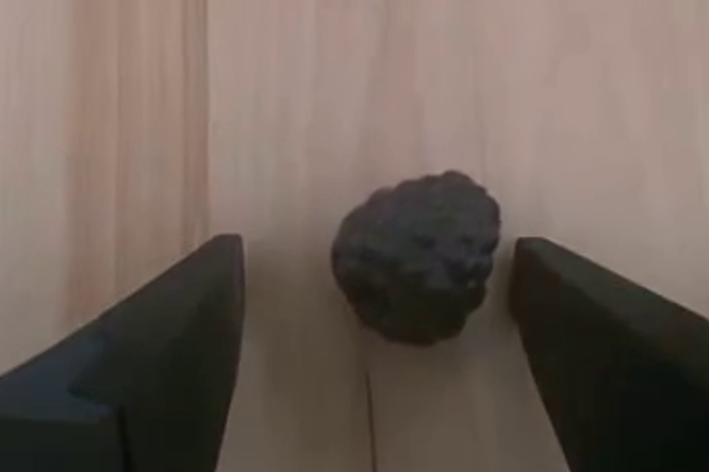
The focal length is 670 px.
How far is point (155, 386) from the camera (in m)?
0.06
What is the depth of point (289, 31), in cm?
11.2
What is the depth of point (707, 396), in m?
0.07
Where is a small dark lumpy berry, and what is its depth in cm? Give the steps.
Position in the image: (417, 256)
Endpoints: (389, 339), (434, 176)
Size in the image = √((434 - 389)² + (339 - 176)²) = 169 px
Actual size ≈ 2.4 cm
Distance = focal length · actual size / size in the image = 670 · 2.4 / 169 = 9.5 cm
